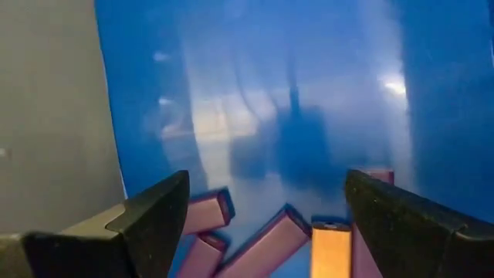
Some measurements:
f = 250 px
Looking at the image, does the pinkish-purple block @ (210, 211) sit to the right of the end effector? No
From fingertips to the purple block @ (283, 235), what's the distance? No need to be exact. 3 in
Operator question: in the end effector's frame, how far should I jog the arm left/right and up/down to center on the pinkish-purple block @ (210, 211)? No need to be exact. Left by 1 in, down by 2 in
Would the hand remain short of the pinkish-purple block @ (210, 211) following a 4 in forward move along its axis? No
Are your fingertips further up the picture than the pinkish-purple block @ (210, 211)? Yes
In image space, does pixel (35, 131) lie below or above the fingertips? Above
